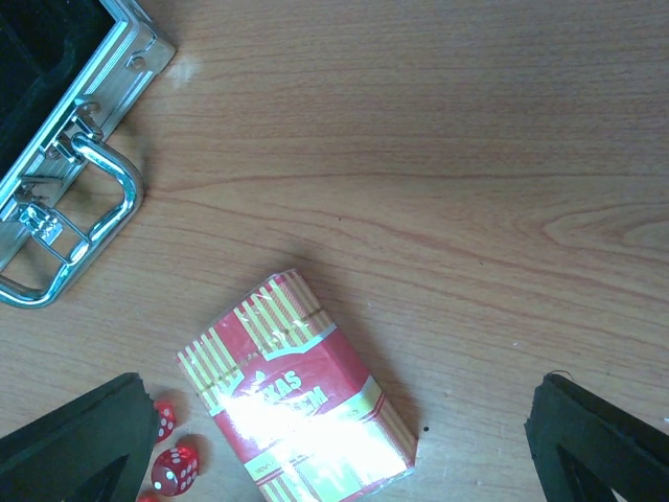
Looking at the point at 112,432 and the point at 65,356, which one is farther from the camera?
the point at 65,356

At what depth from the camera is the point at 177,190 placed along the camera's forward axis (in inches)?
7.70

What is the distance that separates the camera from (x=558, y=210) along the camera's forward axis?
15.0cm

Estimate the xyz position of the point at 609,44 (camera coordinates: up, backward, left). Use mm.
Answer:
(72, -142, -96)

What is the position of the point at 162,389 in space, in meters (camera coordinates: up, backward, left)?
(-0.070, -0.206, 0.087)

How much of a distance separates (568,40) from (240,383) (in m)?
0.180

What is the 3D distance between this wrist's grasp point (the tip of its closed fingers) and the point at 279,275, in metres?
0.075

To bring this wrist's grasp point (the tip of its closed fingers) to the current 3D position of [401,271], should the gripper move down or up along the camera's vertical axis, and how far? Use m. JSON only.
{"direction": "up", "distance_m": 0.025}

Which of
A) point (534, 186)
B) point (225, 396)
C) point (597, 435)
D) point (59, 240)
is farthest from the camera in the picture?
point (59, 240)

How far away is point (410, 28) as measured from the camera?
0.525 ft

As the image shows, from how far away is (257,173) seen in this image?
18.3 centimetres

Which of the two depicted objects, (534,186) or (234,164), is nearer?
(534,186)

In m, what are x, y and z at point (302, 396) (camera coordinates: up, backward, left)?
(-0.058, -0.161, 0.013)

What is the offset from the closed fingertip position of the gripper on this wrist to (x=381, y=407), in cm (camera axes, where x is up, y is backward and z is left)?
(-2.8, -6.5, -1.7)

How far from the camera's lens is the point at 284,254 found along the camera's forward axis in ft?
0.597

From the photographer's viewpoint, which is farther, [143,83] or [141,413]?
[143,83]

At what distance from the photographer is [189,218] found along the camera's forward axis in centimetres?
19.5

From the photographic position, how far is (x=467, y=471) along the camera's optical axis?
0.545 feet

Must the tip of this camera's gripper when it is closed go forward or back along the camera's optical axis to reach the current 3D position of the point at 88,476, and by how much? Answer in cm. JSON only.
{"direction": "back", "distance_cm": 2.3}

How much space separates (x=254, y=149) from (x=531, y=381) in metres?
0.149

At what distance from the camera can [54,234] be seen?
7.57 inches

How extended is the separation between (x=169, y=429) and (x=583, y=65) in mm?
236

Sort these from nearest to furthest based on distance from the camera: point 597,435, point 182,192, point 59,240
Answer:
point 597,435, point 182,192, point 59,240

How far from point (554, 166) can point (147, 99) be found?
0.598ft

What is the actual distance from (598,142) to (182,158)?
0.173 m

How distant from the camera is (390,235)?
16.8 centimetres

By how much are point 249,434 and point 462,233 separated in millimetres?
120
